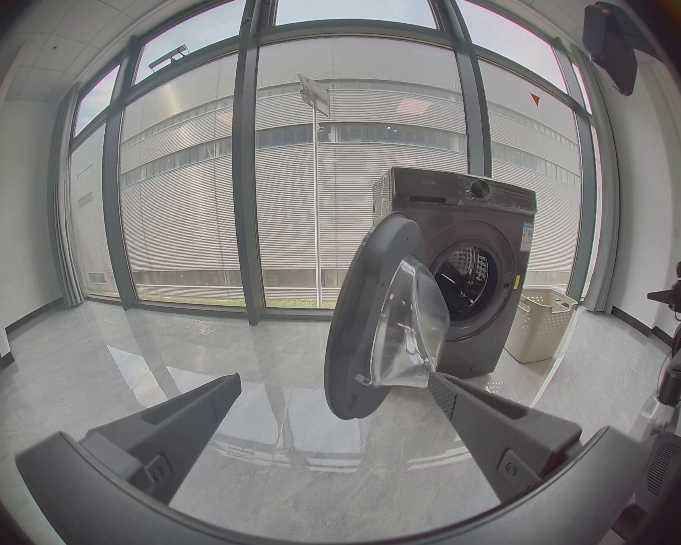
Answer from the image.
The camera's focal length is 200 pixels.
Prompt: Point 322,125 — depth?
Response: 105.5 cm

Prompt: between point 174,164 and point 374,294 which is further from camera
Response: point 174,164

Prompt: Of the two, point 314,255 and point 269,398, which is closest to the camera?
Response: point 269,398

